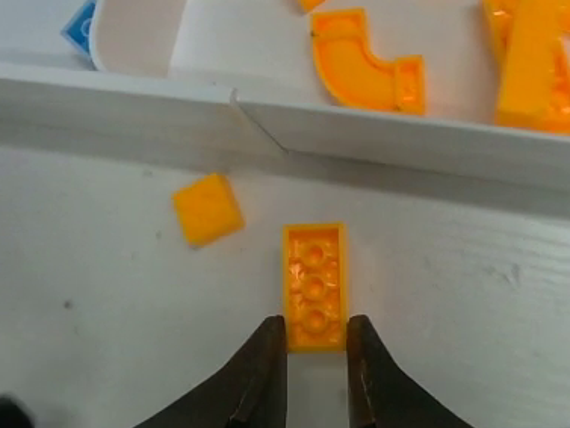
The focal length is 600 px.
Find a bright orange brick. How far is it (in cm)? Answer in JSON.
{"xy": [315, 286], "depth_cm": 15.3}
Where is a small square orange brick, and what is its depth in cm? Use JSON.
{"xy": [209, 209], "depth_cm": 17.2}
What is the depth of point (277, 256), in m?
0.174
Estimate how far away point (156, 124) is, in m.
0.167
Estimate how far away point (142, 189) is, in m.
0.187
